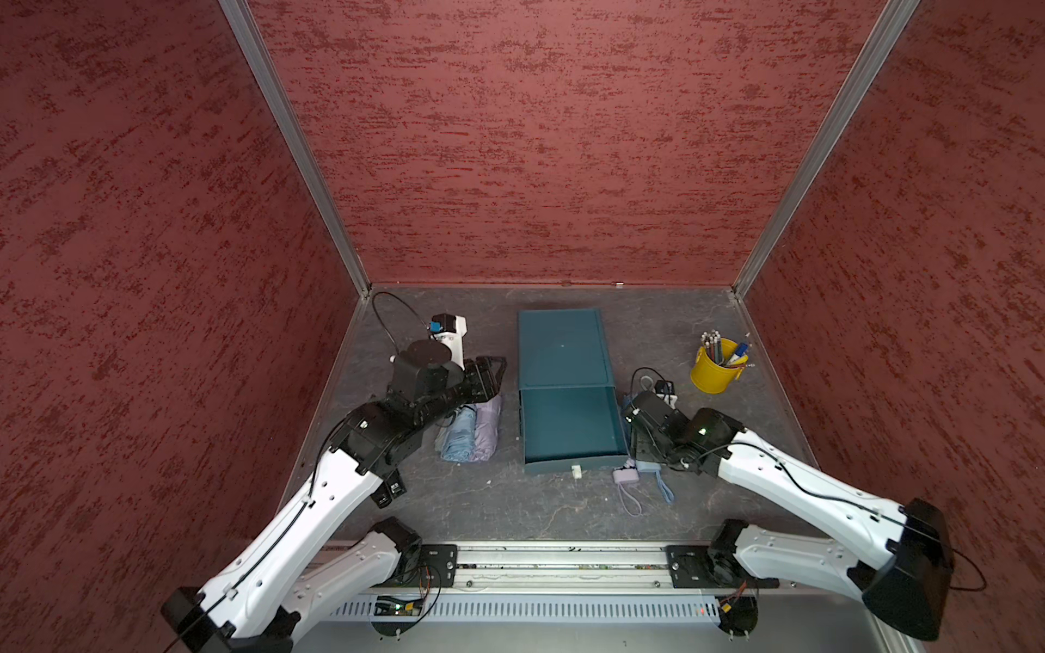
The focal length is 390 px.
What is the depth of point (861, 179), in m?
0.81
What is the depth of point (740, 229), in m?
1.11
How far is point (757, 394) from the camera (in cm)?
100.5
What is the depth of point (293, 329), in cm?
90.5
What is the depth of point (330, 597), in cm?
51.2
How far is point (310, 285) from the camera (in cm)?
98.6
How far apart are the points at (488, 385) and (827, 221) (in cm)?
87.3
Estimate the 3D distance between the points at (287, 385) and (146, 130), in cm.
53.3
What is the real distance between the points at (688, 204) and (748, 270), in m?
0.32
